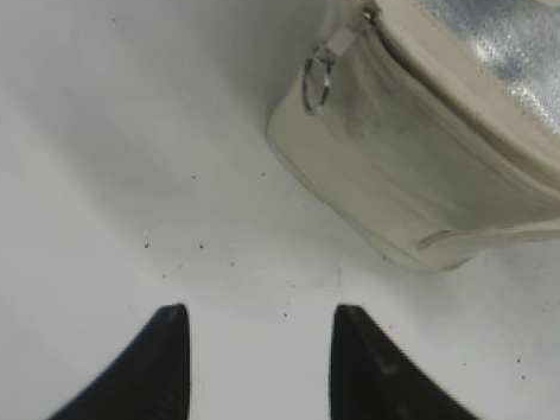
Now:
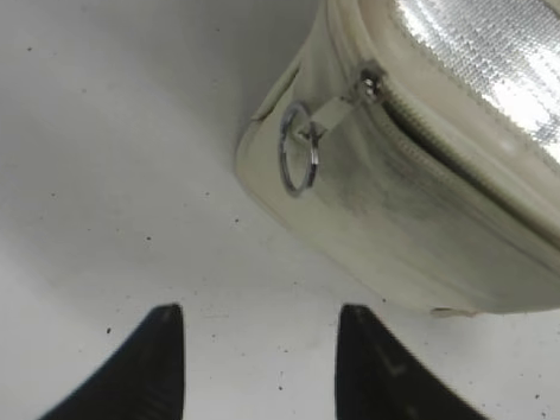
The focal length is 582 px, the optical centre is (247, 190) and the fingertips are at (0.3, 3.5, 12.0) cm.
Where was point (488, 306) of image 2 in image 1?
[456, 219]
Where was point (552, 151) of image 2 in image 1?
[509, 85]
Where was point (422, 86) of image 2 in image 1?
[411, 26]
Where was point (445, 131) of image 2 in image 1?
[421, 55]
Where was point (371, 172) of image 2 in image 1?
[367, 94]
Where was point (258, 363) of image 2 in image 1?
[268, 294]
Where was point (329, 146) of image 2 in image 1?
[338, 76]
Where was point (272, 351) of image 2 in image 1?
[281, 285]
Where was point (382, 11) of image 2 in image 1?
out of view
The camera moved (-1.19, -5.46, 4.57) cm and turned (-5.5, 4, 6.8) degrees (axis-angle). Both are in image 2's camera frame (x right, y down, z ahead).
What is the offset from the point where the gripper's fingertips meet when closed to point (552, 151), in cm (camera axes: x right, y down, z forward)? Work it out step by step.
Match in image 1: (509, 85)
Lens distortion: small
Corrected for the turn = (509, 85) rotated by (5.5, -4, -6.8) degrees = (450, 2)
Shift in y = 2 - 151 = -149 px
Pixels from centre = 2 - 190 = -188 px
Depth = (focal length · move down - pixels from centre · move ahead) / shift = (582 · (-5.46) - (-188) · 4.57) / (-149) = (-3177.72 - (-859.16)) / (-149) = -2318.56 / (-149) = 15.6 cm
Right of the camera = (x - centre x) · depth / focal length = (552 - 247) · 15.6 / 582 = 8.2 cm
Down from the camera = (y - centre y) · depth / focal length = (151 - 190) · 15.6 / 582 = -1.0 cm
Offset = (right, down, depth) - fingertips = (8.2, -1.0, 15.6) - (0.3, 3.5, 12.0) = (7.9, -4.5, 3.6) cm
Would the fingertips close on that exact spot? no
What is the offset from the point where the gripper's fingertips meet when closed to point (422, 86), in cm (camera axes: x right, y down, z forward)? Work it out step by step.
Match in image 1: (411, 26)
Lens distortion: small
Corrected for the turn = (411, 26) rotated by (5.5, -4, -6.8) degrees = (349, -49)
Shift in y = -49 - 86 = -135 px
Pixels from centre = -49 - 190 = -239 px
Depth = (focal length · move down - pixels from centre · move ahead) / shift = (582 · (-5.46) - (-239) · 4.57) / (-135) = (-3177.72 - (-1092.23)) / (-135) = -2085.49 / (-135) = 15.4 cm
Right of the camera = (x - centre x) · depth / focal length = (422 - 247) · 15.4 / 582 = 4.6 cm
Down from the camera = (y - centre y) · depth / focal length = (86 - 190) · 15.4 / 582 = -2.8 cm
Offset = (right, down, depth) - fingertips = (4.6, -2.8, 15.4) - (0.3, 3.5, 12.0) = (4.3, -6.3, 3.4) cm
Would the fingertips close on that exact spot? no
